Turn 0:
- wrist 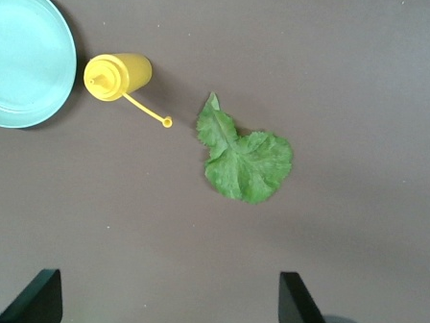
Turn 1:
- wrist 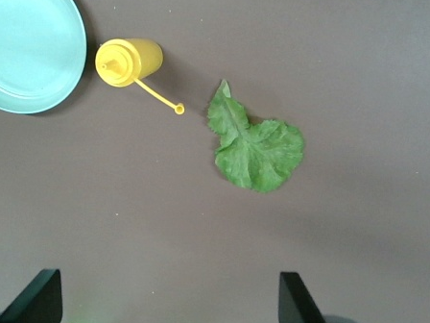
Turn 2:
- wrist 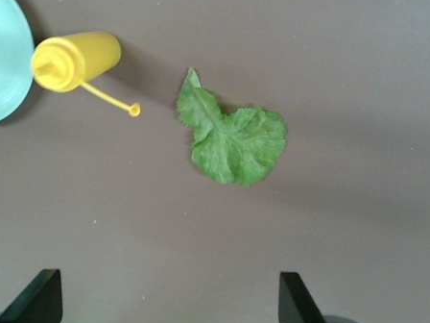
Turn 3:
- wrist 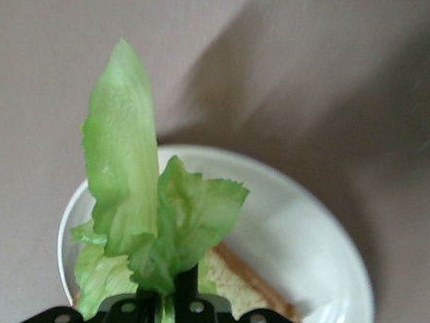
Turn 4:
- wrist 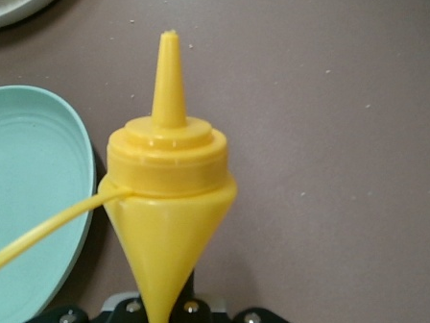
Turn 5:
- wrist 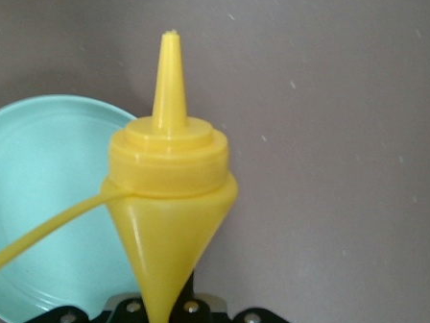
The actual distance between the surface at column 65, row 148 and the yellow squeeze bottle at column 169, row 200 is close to 20.5 centimetres.
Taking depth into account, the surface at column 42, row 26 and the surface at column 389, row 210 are 31.2 centimetres apart.
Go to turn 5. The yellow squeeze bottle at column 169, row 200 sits 10.6 centimetres from the camera.
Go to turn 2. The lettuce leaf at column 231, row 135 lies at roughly 47.7 centimetres from the camera.
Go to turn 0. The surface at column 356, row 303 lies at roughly 61.1 centimetres from the camera.
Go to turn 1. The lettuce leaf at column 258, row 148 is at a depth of 52.6 centimetres.
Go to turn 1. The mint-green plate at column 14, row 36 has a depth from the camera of 49.0 centimetres.
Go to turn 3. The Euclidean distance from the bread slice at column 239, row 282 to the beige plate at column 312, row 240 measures 4.9 centimetres.
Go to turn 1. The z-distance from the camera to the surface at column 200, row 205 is 57.0 centimetres.
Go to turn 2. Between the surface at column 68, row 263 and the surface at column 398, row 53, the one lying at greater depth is the surface at column 68, row 263.
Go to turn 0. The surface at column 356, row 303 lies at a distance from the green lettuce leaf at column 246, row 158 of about 30.5 centimetres.
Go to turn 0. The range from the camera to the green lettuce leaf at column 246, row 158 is 53.0 centimetres.
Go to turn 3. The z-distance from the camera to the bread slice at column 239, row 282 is 22.1 centimetres.
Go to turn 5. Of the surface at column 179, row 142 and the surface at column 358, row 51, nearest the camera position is the surface at column 179, row 142.
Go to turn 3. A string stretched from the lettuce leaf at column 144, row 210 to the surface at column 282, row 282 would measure 12.9 centimetres.
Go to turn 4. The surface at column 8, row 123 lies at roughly 29.0 centimetres from the camera.
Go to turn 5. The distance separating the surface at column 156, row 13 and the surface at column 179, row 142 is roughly 19.6 centimetres.
